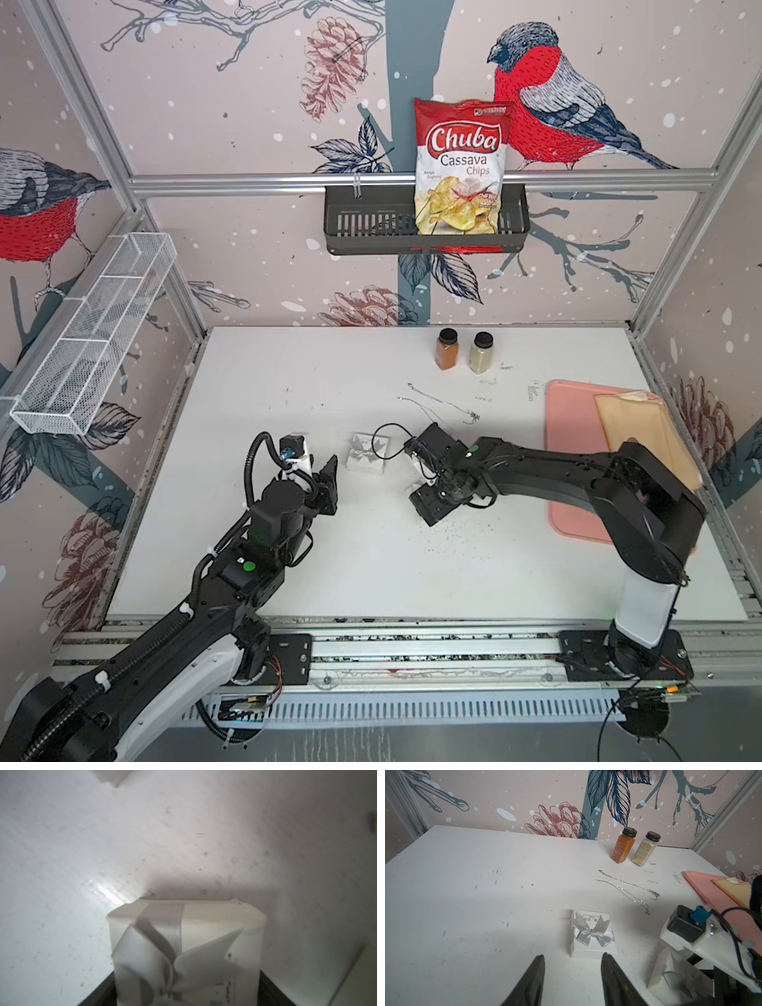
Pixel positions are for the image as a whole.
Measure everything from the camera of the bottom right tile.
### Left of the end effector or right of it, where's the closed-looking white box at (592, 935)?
right

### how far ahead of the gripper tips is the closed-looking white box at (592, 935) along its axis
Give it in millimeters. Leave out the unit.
103

